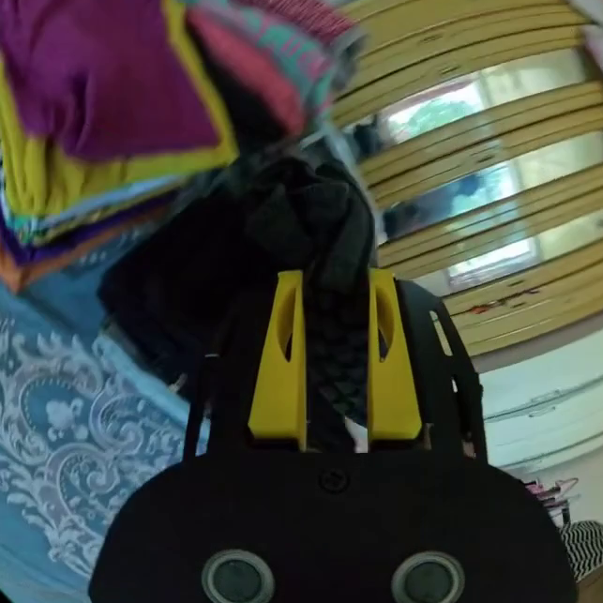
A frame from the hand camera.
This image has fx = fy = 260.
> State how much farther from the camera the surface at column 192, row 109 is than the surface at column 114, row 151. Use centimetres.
Around 6.6cm.
